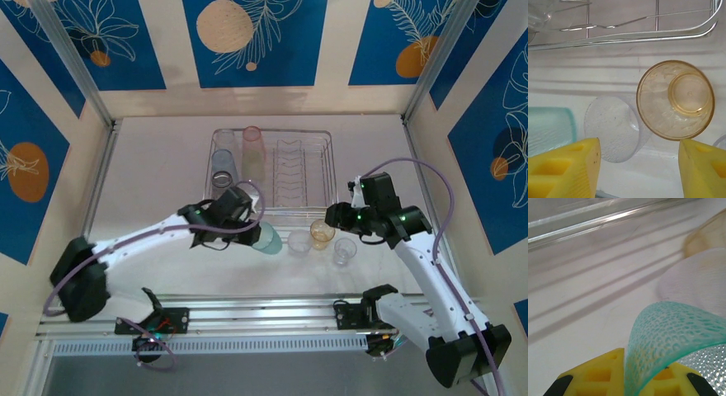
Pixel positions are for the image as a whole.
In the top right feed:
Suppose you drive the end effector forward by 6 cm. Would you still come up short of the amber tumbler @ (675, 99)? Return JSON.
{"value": true}
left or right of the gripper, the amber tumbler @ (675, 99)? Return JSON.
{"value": "right"}
